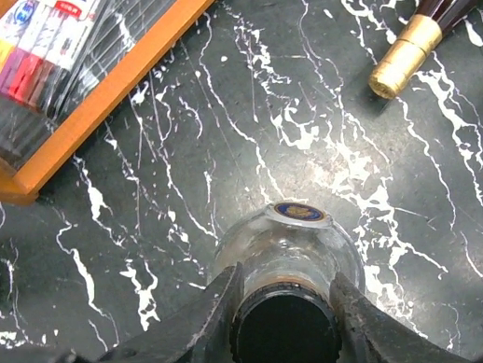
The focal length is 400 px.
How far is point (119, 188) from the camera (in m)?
0.35
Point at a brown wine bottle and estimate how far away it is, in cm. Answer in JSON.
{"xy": [438, 19], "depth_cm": 31.2}
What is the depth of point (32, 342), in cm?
34.7
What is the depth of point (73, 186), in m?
0.35
